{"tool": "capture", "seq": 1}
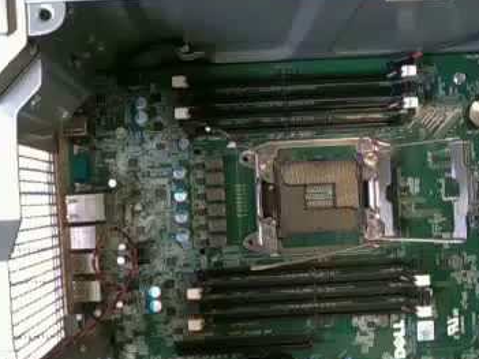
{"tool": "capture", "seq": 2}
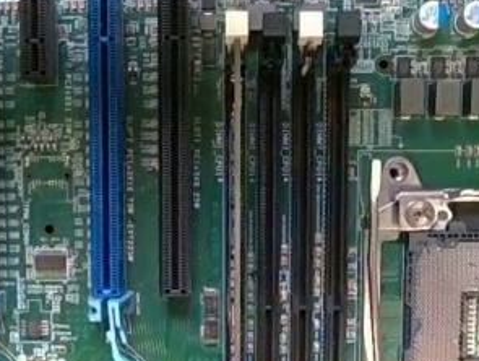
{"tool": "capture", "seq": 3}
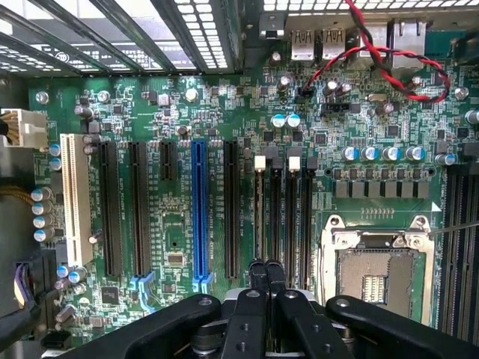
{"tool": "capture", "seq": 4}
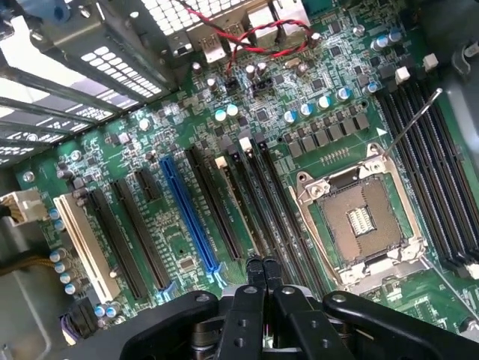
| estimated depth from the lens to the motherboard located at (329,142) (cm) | 21.7 |
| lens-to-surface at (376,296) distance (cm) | 22.6 |
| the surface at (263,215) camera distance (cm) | 22.0 |
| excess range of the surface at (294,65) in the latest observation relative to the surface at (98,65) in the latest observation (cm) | 7.5 |
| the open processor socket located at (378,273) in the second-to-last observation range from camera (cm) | 19.5 |
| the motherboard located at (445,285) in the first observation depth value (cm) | 36.1 |
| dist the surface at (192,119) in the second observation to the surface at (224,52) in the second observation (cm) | 2.2 |
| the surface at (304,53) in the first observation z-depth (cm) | 35.5 |
